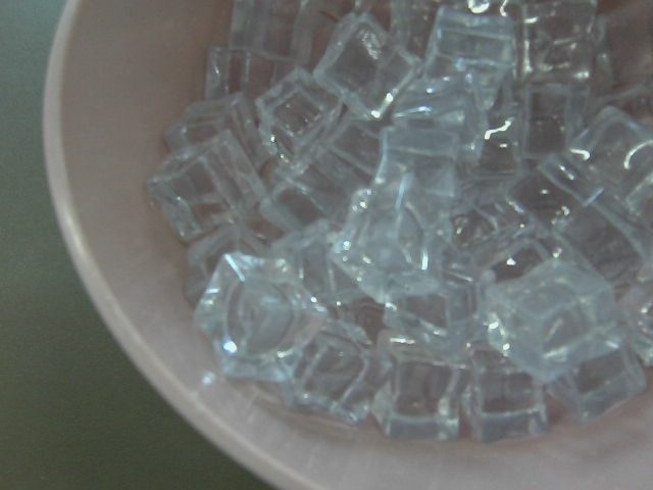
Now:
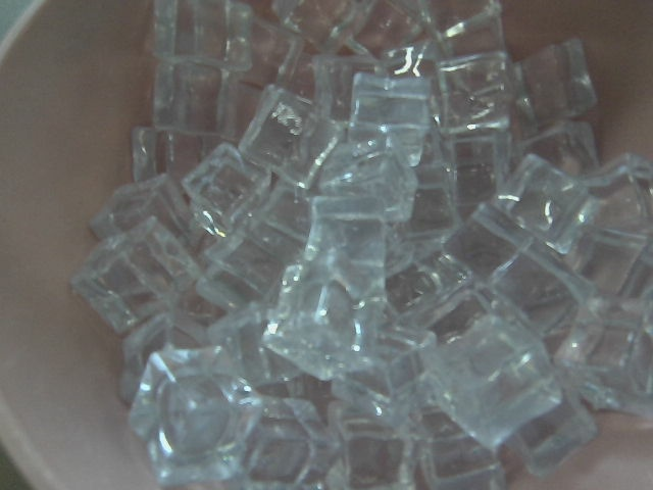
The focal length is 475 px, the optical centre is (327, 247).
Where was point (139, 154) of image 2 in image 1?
[212, 75]
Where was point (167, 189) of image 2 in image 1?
[240, 108]
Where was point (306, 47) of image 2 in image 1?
out of view
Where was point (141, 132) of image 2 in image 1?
[217, 51]
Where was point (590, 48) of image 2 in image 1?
out of view
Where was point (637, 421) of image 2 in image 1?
out of view
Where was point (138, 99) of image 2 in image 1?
[219, 17]
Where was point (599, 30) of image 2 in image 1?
out of view
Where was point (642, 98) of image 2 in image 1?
out of view
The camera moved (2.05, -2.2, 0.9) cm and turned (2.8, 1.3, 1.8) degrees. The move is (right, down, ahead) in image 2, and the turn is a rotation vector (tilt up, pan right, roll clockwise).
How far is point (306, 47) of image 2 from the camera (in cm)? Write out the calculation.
Same point in image 1: out of view, so can't triangulate
Estimated depth ≈ 17.4 cm
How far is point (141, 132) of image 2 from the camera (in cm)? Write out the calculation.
Same point in image 1: (217, 51)
Lens distortion: small
With the camera's turn undone = (217, 51) rotated by (-2.8, -1.3, -1.8) degrees = (202, 80)
Disparity in x = 202 - 141 = 61 px
Pixels from centre = 202 - 327 = -125 px
Depth = (focal length · move right - pixels from centre · move ahead) / disparity = (475 · 2.05 - (-125) · 0.9) / 61 = (973.75 - (-112.5)) / 61 = 1086.25 / 61 = 17.8 cm
